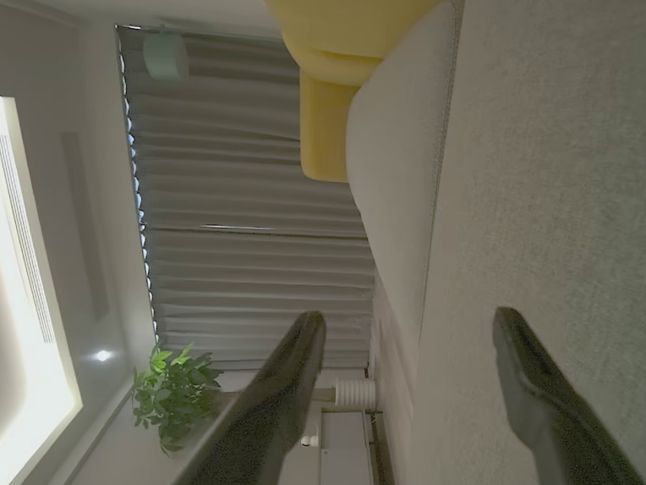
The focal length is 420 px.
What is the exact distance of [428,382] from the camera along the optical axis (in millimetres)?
356

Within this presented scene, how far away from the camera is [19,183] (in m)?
2.988

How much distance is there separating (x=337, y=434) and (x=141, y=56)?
10.452ft

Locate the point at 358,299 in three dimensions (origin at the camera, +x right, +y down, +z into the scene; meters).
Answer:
(0.349, 0.555, 4.075)

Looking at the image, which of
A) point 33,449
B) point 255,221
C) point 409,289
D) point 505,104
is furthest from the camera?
point 255,221

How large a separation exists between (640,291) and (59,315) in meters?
3.823

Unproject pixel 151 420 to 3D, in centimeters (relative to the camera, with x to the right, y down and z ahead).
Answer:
(-135.7, 142.5, 348.4)

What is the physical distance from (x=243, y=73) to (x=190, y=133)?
642mm

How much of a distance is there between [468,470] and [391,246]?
523mm

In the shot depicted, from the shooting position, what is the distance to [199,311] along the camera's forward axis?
13.648ft

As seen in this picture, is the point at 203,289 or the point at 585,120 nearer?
the point at 585,120

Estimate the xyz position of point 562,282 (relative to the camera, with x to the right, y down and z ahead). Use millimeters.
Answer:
(101, 16, 161)

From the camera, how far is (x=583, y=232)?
0.495 feet

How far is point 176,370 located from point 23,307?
1084 millimetres

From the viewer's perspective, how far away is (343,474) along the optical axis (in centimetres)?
254.1

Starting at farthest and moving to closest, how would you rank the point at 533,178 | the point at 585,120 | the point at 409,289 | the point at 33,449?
the point at 33,449, the point at 409,289, the point at 533,178, the point at 585,120

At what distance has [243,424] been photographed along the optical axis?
0.074 metres

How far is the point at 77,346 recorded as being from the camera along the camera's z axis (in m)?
3.585

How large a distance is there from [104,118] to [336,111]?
1.965m

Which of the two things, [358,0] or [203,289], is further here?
[203,289]

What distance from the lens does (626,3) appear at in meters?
0.139

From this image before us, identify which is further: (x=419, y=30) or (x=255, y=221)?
(x=255, y=221)

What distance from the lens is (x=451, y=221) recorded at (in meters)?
0.324
